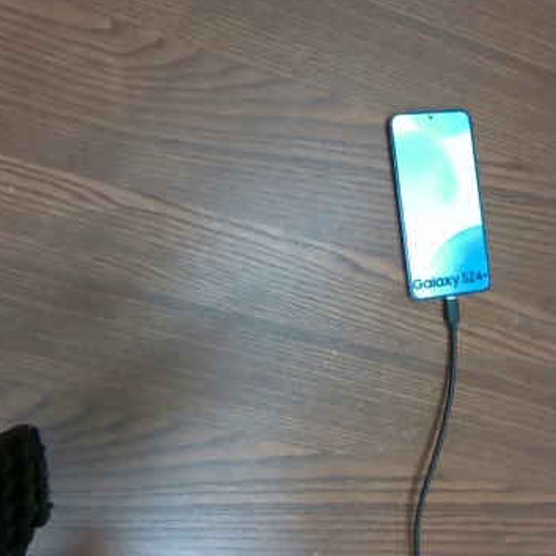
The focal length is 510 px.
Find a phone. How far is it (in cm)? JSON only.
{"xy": [434, 132], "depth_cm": 43.0}
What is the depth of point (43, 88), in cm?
37.2
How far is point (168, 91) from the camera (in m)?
0.391
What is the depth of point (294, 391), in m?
0.408
